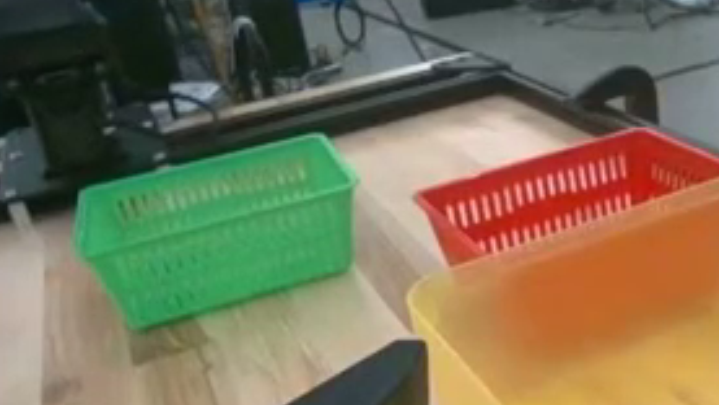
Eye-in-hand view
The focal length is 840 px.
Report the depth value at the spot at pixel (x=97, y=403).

Relative to the camera, the spot at pixel (x=97, y=403) sits at a depth of 44.4 cm.

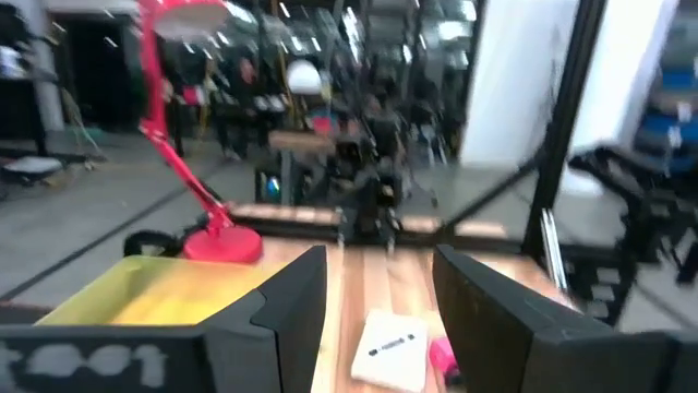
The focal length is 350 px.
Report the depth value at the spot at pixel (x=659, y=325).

Relative to the camera, the spot at pixel (x=659, y=325) sits at a depth of 204.4 cm.

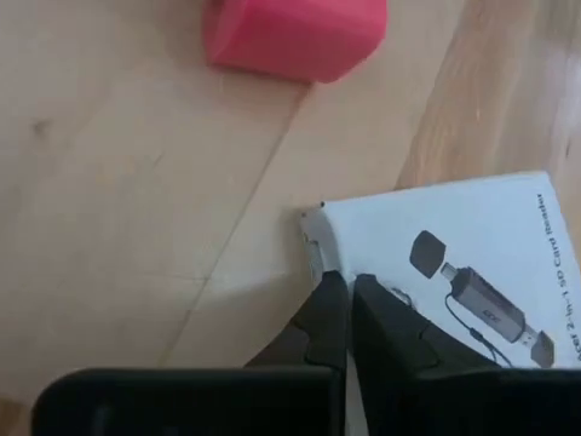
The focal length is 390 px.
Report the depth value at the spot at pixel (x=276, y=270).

Relative to the camera, the spot at pixel (x=276, y=270) sits at a depth of 11.3 cm.

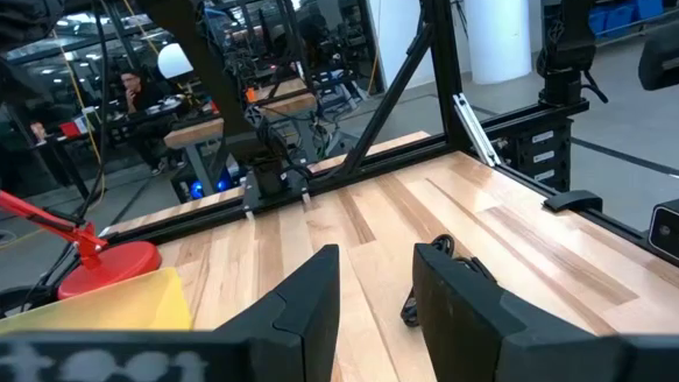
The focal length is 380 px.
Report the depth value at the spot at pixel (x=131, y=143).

Relative to the camera, the spot at pixel (x=131, y=143) sits at a depth of 379.3 cm.

